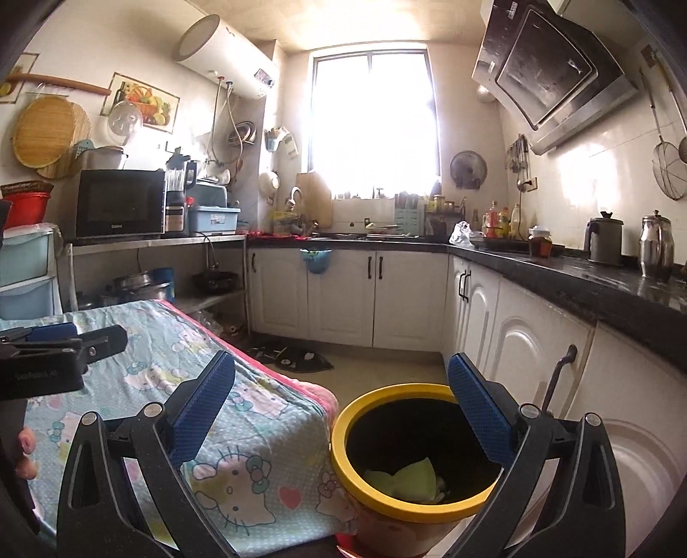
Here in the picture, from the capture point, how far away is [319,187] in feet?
6.609

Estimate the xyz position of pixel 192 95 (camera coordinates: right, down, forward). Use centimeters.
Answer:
(-106.5, -133.4, 130.1)

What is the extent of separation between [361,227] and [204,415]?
2.013 m

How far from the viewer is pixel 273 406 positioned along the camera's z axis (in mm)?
301

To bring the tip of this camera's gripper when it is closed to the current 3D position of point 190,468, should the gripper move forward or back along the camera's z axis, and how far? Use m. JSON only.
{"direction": "forward", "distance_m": 0.045}

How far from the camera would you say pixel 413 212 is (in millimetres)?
1881

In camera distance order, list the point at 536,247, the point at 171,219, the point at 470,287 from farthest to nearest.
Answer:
the point at 171,219 → the point at 470,287 → the point at 536,247

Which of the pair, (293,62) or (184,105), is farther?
(293,62)

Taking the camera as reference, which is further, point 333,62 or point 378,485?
point 333,62

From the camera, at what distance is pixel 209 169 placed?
166.4cm

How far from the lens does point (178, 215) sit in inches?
42.79

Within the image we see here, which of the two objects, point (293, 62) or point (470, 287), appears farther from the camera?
point (293, 62)

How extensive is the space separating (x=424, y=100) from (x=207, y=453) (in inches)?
100.51

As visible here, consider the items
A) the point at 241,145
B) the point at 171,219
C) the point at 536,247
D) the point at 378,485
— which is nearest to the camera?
the point at 378,485

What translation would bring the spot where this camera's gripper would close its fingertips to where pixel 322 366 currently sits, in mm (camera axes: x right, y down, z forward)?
(-114, 467, 1391)

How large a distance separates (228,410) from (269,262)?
4.696 feet

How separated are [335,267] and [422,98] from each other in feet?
5.673

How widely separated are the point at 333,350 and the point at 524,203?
1.609m

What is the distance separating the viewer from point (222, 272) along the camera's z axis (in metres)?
1.654

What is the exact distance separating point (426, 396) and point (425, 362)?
119.5 cm

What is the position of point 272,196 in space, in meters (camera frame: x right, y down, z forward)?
(-0.579, -0.715, 2.079)

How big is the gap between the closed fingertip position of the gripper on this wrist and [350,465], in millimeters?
224

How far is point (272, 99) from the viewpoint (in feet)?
6.029

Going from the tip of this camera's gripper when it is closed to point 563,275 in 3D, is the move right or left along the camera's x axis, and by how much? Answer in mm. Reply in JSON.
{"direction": "right", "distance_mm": 283}

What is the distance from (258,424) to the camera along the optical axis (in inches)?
10.34

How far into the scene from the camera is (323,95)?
2041 mm

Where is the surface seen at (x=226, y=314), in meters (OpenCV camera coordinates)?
(-0.808, 0.226, 1.720)
